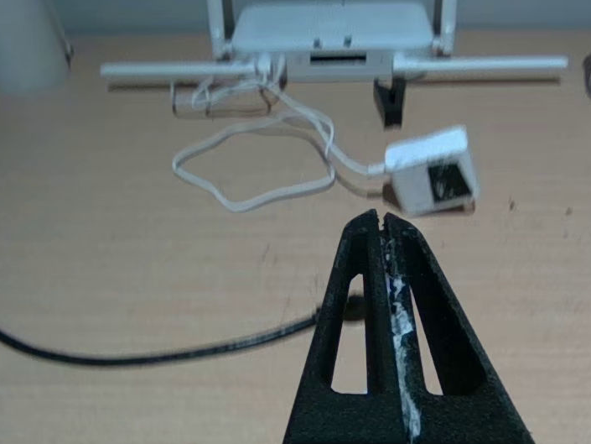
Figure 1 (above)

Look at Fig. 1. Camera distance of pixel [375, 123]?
approximately 51.9 centimetres

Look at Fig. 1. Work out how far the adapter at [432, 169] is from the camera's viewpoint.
approximately 38.5 centimetres

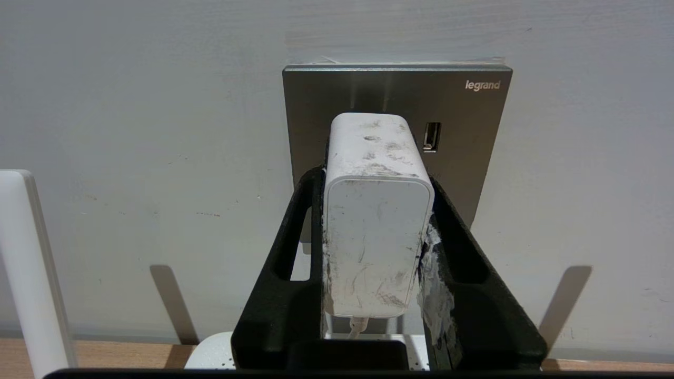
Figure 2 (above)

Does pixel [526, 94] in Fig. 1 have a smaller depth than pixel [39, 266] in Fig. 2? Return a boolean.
false

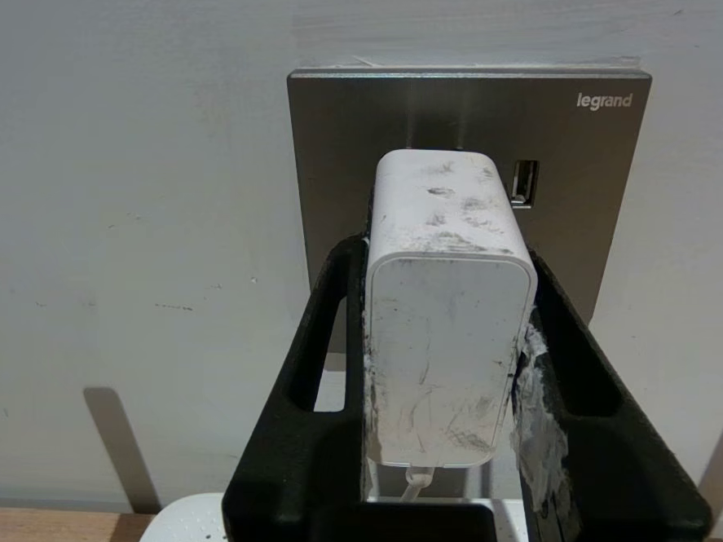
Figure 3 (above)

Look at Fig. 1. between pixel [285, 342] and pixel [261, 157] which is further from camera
pixel [261, 157]

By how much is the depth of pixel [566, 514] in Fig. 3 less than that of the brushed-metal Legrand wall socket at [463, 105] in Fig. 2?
6.0 centimetres

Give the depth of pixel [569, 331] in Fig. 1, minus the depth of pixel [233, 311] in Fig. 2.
10.6 centimetres

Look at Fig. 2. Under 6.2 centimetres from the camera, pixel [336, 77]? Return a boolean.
false

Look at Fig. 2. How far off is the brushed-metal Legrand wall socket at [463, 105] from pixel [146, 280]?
approximately 19.6 centimetres

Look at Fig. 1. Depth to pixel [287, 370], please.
approximately 31.2 centimetres

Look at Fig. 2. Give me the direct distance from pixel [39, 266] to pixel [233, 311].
approximately 11.9 centimetres

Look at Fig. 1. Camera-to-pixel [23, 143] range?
approximately 52.7 centimetres

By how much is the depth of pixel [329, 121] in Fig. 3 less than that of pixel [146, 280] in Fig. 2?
7.4 centimetres

